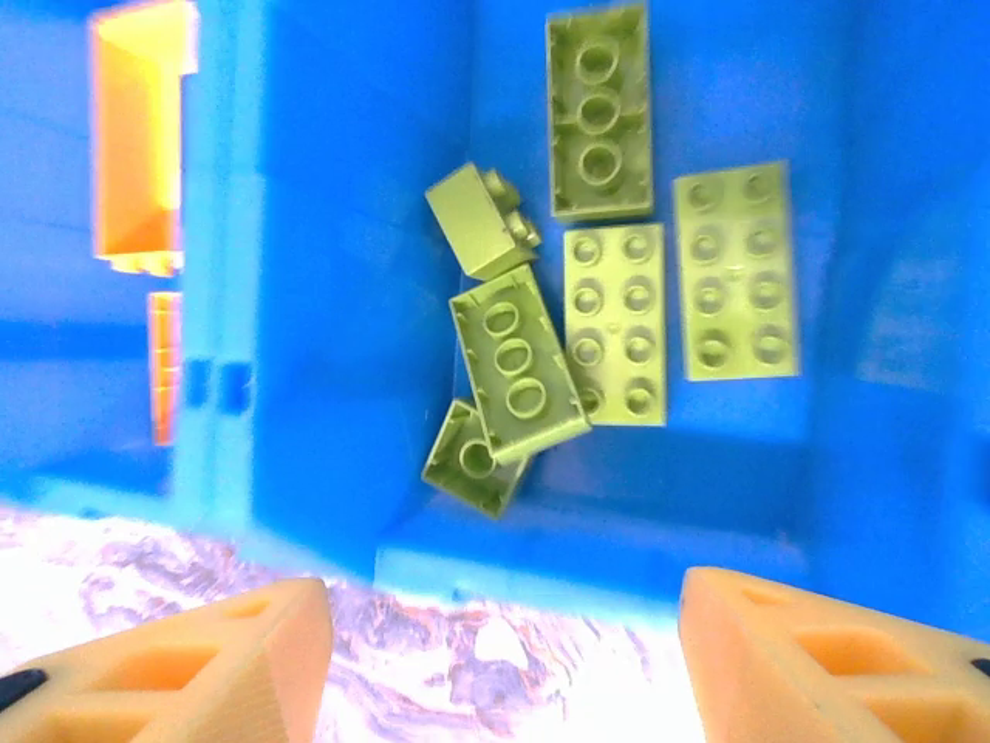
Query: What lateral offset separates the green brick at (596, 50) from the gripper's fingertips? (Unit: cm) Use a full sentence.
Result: The horizontal offset in the image from the tool tip to the green brick at (596, 50) is 3.1 centimetres right.
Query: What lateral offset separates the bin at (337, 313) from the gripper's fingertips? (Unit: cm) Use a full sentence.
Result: The horizontal offset in the image from the tool tip to the bin at (337, 313) is 4.4 centimetres left.
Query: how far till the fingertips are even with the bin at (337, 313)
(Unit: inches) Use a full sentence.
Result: The axial distance from the jaws to the bin at (337, 313) is 3.3 inches.
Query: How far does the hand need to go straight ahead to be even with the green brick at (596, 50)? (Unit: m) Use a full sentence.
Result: Projected onto the approach axis, the distance from the fingertips to the green brick at (596, 50) comes to 0.144 metres.
